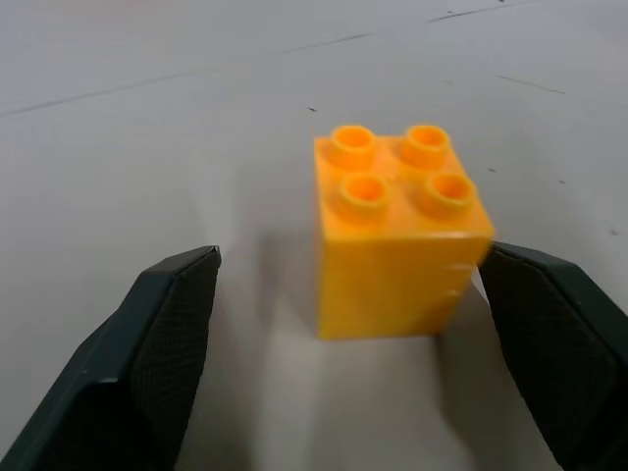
What does the yellow cube at 406,228 measure lengthwise?
Answer: 46 millimetres.
From this photo, how wide is the yellow cube at 406,228?
Answer: 32 millimetres.
At what distance from the camera does the yellow cube at 406,228 appear?
Answer: 70 millimetres.
